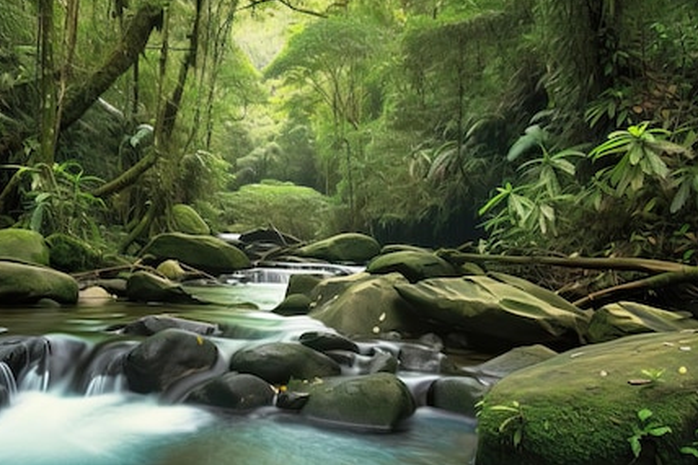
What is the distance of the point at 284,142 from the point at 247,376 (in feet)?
71.5

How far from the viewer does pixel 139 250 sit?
377 inches

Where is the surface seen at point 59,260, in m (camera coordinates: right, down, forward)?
(-4.07, 0.39, 6.68)

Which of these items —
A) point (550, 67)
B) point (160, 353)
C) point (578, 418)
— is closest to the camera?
point (578, 418)

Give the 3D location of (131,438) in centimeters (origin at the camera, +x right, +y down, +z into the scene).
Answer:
(-117, 111, 262)

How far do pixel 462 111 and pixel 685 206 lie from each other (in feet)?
19.4

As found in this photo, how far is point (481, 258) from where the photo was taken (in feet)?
16.0

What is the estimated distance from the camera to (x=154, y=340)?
3344mm

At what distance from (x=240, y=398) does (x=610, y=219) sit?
158 inches

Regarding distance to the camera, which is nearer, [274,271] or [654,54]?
[654,54]

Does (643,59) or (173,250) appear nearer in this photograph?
(643,59)

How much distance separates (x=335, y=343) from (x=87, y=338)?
1897 millimetres

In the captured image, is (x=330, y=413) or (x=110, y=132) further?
(x=110, y=132)

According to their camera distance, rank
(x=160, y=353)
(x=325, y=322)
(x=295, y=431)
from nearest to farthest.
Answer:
1. (x=295, y=431)
2. (x=160, y=353)
3. (x=325, y=322)

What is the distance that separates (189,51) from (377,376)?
887 centimetres

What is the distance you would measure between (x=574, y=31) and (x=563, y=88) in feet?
2.50

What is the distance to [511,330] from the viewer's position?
13.5 feet

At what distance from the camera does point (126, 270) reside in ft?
24.0

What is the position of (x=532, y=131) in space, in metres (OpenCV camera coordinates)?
(2.62, -1.47, 7.67)

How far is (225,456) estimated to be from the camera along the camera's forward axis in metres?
2.41

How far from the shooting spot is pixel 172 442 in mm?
2546

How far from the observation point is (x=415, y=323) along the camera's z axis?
4.64 meters

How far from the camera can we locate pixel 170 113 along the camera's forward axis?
1020cm
